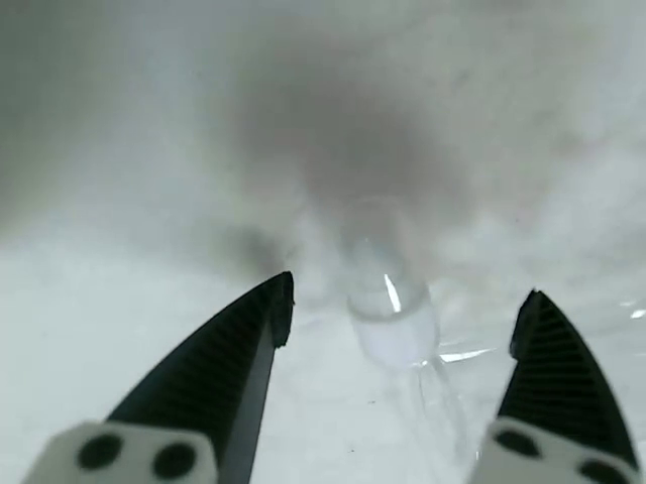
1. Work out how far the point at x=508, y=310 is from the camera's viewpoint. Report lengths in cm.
17.4
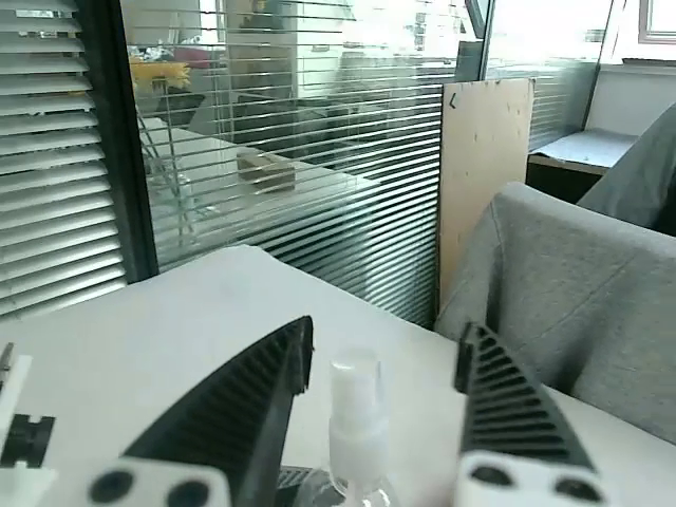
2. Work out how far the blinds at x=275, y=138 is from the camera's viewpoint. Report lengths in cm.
86.9
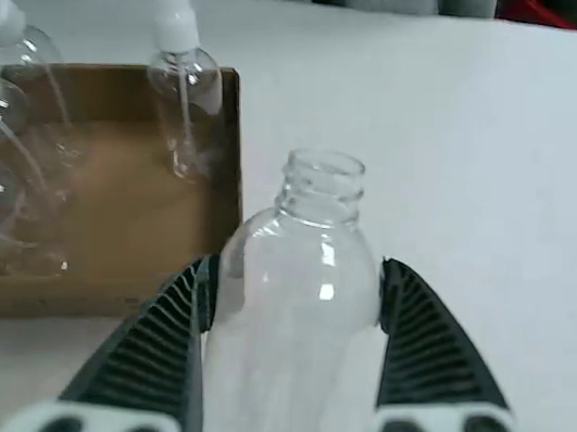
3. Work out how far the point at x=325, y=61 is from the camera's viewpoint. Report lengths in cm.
42.6
